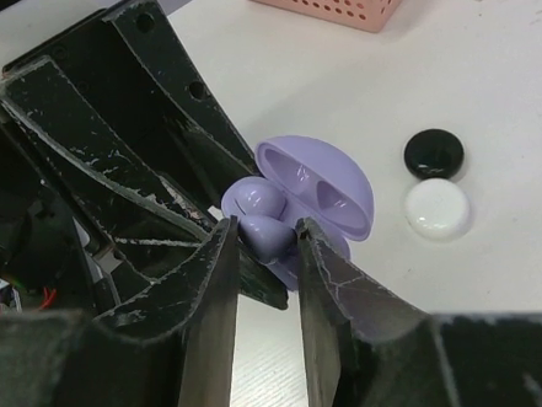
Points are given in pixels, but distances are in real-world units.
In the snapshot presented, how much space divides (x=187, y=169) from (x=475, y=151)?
285 mm

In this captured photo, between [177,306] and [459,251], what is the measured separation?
0.332m

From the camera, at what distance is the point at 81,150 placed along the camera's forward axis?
164mm

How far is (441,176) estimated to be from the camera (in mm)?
392

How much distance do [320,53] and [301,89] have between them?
0.166ft

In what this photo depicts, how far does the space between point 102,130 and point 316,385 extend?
0.386ft

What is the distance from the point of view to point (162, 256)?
19.3 centimetres

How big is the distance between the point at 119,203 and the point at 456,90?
0.361 meters

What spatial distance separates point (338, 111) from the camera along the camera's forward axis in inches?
18.41

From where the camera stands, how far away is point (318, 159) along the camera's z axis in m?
0.147

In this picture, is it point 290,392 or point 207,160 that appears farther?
point 290,392

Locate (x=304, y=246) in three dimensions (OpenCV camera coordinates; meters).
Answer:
(0.008, 0.011, 0.121)

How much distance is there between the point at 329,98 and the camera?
477 millimetres

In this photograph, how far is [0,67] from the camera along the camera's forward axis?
173mm

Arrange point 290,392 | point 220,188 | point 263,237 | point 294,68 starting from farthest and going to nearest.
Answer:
point 294,68
point 290,392
point 220,188
point 263,237

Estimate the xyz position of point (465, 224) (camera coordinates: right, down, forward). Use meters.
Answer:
(0.153, 0.016, 0.377)

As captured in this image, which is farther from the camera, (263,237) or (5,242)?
(5,242)

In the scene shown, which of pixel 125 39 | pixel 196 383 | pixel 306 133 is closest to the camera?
pixel 196 383

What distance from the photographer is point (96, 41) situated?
180mm

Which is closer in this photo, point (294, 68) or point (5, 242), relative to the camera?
point (5, 242)

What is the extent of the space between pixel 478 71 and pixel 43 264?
1.437 feet

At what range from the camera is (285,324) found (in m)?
0.388

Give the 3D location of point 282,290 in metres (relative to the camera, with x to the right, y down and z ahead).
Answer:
(0.004, 0.029, 0.164)
